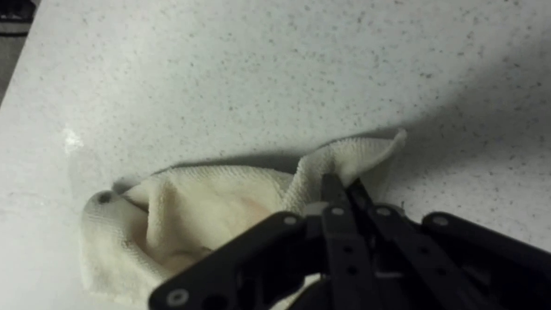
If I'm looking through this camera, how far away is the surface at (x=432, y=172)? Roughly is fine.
176mm
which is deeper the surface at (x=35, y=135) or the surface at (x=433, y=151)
the surface at (x=35, y=135)
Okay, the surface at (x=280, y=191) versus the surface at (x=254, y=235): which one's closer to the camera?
the surface at (x=254, y=235)
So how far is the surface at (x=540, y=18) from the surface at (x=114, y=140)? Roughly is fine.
239mm
